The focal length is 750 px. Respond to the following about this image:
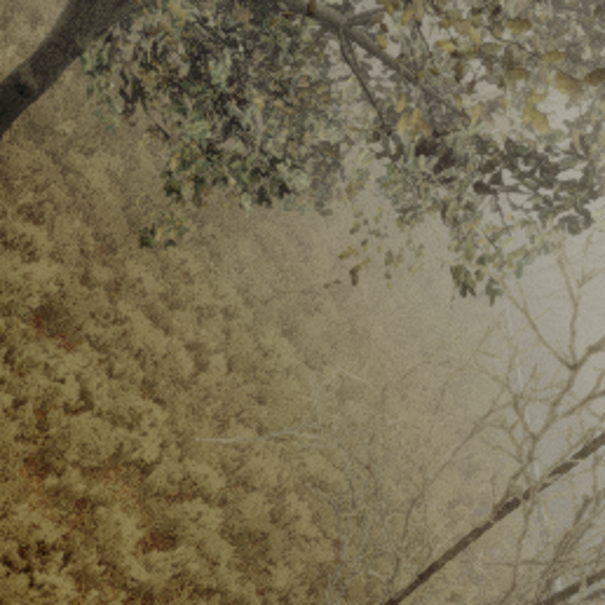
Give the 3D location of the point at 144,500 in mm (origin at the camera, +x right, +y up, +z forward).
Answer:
(-1797, -2287, 8211)

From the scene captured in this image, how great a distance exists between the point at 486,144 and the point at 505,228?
2.05m

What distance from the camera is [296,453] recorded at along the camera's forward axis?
34.8ft

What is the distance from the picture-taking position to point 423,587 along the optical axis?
36.7 feet

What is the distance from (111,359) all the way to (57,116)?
4104 millimetres

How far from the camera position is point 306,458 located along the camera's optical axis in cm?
1065

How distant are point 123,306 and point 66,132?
3203 mm

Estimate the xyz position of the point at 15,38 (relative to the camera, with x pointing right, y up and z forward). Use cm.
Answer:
(-405, 355, 1143)

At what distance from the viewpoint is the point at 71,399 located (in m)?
8.24

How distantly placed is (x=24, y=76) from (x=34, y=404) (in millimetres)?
3728

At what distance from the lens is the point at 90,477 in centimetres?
792

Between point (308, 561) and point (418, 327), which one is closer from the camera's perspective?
point (308, 561)

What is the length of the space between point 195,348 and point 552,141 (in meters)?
5.68

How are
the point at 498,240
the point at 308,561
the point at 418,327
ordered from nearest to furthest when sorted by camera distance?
1. the point at 308,561
2. the point at 498,240
3. the point at 418,327

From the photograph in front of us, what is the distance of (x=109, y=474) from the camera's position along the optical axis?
8.17m

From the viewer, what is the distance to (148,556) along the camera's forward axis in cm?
735

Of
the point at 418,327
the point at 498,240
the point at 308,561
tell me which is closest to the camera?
the point at 308,561

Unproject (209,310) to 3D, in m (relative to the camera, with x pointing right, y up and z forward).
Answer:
(-1.47, -0.24, 12.02)

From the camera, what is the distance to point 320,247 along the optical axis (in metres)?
17.2

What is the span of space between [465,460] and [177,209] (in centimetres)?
795

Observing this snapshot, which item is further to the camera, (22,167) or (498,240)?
(498,240)

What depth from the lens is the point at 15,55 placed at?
37.9 ft
